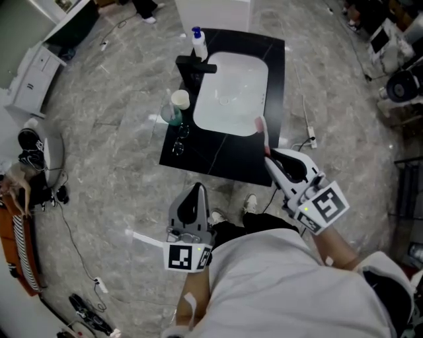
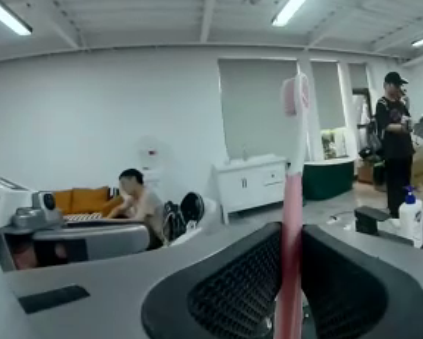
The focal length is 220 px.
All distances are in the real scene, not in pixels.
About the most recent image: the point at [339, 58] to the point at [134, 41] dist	3.87 m
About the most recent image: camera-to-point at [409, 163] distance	1.65 m
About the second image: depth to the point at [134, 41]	3.08 m
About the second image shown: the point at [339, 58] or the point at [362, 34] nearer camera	the point at [362, 34]
